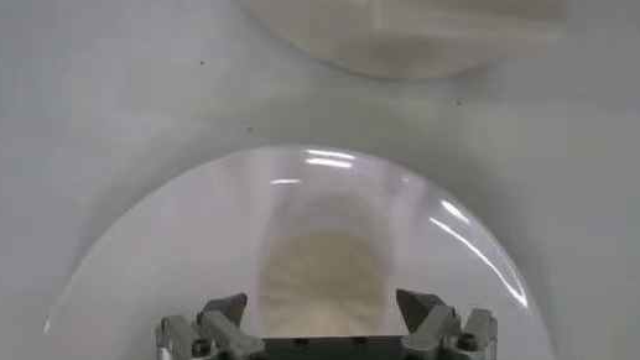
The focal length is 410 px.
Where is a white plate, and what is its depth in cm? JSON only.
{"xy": [272, 201], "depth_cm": 26.6}
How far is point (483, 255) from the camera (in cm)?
26.4
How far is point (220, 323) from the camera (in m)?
0.173
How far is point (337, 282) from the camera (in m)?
0.271
